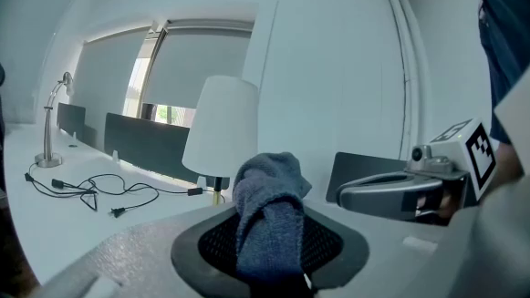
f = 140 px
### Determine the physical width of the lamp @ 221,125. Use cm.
12.9

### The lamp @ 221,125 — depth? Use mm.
220

